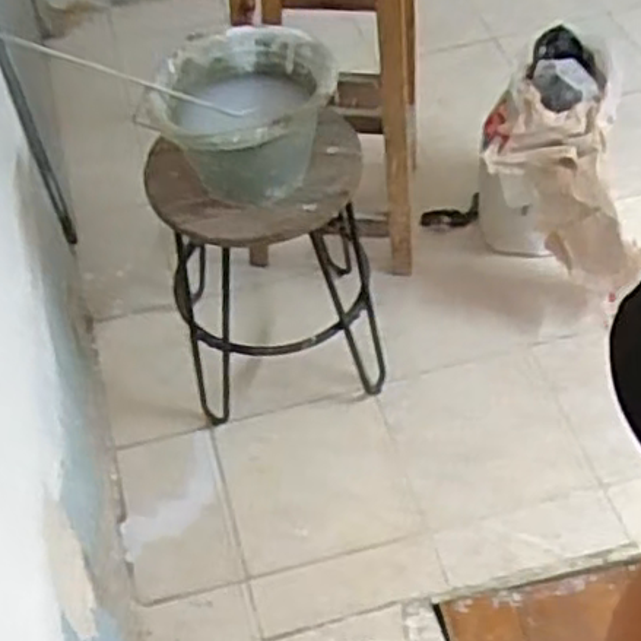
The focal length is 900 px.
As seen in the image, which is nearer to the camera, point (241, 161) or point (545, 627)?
point (241, 161)

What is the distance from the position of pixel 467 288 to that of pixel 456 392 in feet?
0.778

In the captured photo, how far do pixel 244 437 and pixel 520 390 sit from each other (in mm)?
490

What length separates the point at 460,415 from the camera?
60.79 inches

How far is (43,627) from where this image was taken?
90.2 centimetres

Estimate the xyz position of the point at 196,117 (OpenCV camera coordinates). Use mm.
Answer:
(-163, -266, 1194)

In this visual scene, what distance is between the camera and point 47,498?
1049 millimetres

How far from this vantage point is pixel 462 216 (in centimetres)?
180.5

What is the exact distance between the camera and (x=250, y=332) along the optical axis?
1.684m

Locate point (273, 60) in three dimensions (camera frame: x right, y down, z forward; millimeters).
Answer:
(-64, -352, 1244)

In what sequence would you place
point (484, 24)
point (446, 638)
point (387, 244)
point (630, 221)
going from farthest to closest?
point (484, 24) → point (630, 221) → point (387, 244) → point (446, 638)

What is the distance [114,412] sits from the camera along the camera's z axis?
1.475 meters

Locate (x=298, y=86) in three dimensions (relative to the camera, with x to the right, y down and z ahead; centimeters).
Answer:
(-3.0, -31.6, 123.9)

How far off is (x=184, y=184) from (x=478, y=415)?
2.133ft

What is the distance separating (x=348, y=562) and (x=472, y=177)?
0.824 m

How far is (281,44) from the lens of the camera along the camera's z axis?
1.225 metres

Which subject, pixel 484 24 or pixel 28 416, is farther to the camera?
pixel 484 24

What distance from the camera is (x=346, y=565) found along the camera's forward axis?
1.380 meters

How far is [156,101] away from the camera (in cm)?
116.6

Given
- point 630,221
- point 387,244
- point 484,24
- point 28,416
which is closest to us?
point 28,416

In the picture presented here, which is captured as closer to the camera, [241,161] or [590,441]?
[241,161]

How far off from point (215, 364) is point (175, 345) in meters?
0.089

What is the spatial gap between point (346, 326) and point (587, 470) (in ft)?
1.547
